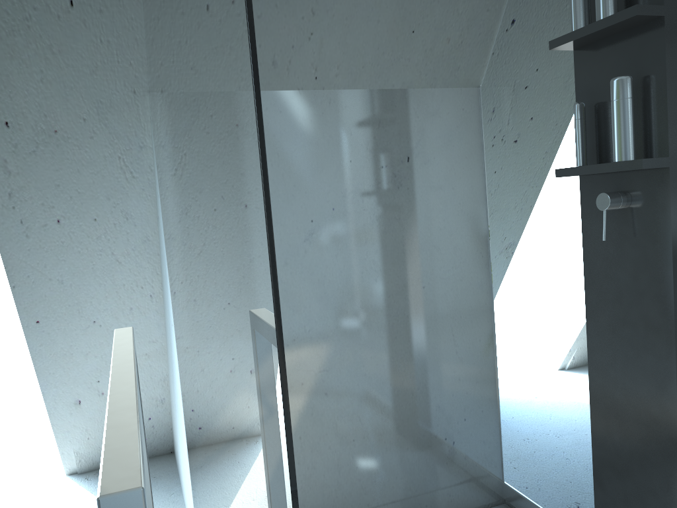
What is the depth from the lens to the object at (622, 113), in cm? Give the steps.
Opposite edges: (620, 76), (623, 161)
Physical size across the view ≈ 17.8 cm
Apparent size = sqrt((623 - 620)^2 + (161 - 76)^2) = 85 px
Focal length ≈ 590 px
Depth = focal length * physical size / apparent size = 590 * 17.8 / 85 = 123.6 cm
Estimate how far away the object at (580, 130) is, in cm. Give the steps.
Opposite edges: (579, 102), (581, 166)
Physical size across the view ≈ 14.7 cm
Apparent size = sqrt((581 - 579)^2 + (166 - 102)^2) = 64 px
Depth = focal length * physical size / apparent size = 590 * 14.7 / 64 = 135.5 cm
